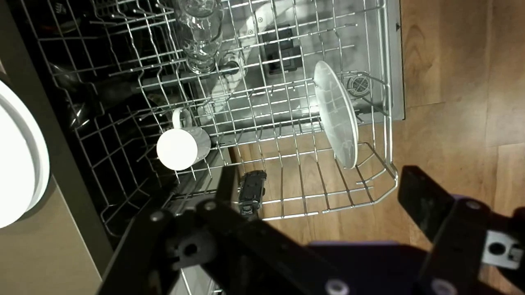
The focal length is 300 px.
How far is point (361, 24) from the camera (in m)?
0.918
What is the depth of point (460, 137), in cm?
122.9
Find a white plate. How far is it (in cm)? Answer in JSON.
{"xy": [336, 114], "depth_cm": 55.3}
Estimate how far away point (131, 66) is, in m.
0.640
